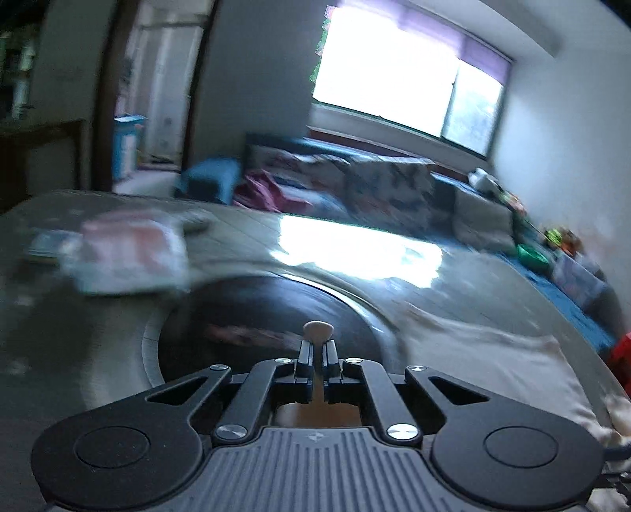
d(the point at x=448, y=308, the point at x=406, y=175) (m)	1.63
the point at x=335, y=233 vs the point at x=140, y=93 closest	point at x=335, y=233
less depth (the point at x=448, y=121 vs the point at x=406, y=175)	point at x=406, y=175
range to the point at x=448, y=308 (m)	0.39
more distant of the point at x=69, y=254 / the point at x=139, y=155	point at x=139, y=155
